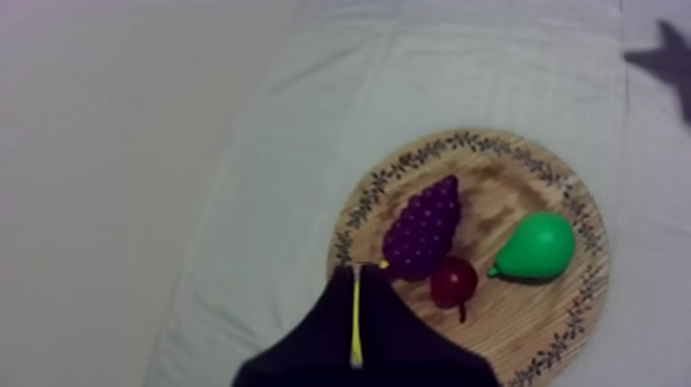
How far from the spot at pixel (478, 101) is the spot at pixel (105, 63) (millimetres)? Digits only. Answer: 486
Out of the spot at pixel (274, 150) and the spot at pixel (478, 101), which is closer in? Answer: spot at pixel (478, 101)
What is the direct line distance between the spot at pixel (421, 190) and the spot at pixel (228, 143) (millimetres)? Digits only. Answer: 349
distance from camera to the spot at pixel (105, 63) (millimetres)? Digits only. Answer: 418
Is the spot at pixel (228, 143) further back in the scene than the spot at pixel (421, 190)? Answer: yes
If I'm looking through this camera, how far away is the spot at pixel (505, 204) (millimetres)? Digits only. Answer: 432
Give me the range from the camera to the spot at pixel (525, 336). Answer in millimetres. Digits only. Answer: 375
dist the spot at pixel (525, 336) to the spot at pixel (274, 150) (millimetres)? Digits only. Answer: 433
